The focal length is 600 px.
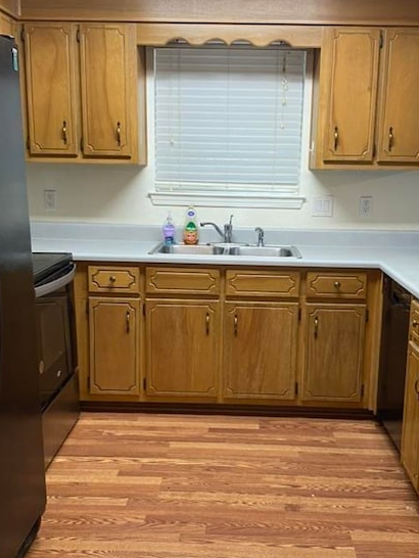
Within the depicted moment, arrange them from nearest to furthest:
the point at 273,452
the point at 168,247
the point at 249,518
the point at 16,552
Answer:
the point at 16,552, the point at 249,518, the point at 273,452, the point at 168,247

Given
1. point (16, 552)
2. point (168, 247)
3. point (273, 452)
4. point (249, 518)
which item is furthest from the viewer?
point (168, 247)

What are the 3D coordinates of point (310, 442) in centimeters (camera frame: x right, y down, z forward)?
(53, 86, 311)

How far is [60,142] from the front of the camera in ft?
11.6

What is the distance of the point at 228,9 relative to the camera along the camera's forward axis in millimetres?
3380

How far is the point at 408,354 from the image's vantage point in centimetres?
262

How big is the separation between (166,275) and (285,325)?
0.71m

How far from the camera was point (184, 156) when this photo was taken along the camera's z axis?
383cm

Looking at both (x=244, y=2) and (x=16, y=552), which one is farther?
(x=244, y=2)

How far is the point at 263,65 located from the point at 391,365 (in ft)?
6.44

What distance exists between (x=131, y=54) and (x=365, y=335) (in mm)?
2030

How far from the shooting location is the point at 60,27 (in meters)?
3.44

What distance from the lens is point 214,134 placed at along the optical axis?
12.5 feet

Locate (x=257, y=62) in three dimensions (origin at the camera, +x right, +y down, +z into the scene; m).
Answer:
(0.29, -1.30, 3.70)

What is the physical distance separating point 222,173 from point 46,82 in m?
1.14

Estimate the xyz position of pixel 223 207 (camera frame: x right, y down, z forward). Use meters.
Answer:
(0.09, -0.45, 3.85)

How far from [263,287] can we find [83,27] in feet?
5.72

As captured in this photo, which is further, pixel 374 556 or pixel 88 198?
pixel 88 198

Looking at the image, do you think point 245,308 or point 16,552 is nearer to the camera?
point 16,552

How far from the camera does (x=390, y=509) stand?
245cm

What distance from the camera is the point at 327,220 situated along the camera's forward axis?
3801mm

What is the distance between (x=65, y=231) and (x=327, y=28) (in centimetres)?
197

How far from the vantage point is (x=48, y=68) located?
3479 millimetres
